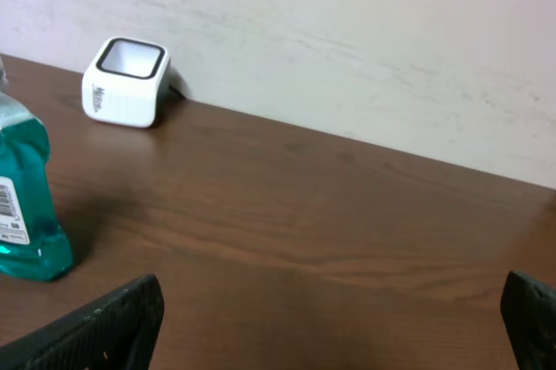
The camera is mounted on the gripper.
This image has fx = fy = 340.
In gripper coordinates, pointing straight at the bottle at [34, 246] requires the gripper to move down.
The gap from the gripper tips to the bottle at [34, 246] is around 23 cm.
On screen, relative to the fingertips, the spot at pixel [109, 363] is lower.
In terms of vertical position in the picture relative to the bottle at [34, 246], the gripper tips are further down.
